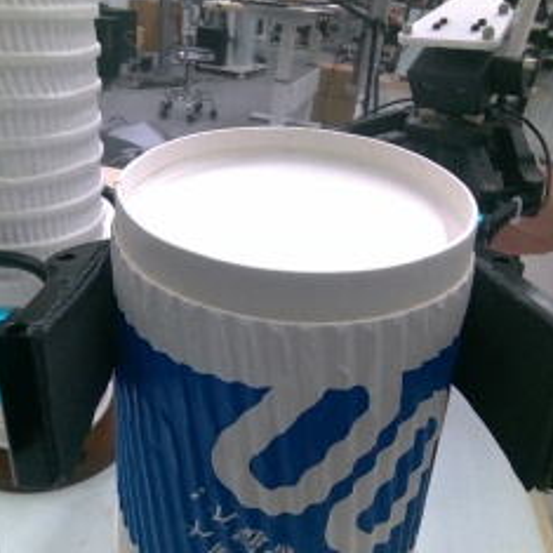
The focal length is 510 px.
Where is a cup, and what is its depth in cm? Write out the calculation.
Location: (295, 229)
Endpoints: (121, 340), (455, 340)
Span in the image = 455 - 121 = 334 px
Physical span ≈ 5.4 cm
Depth = focal length · physical span / span in the image = 510 · 5.4 / 334 = 8.2 cm
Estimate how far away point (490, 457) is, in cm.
29.7
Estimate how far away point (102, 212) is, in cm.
23.8
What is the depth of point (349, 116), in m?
3.417
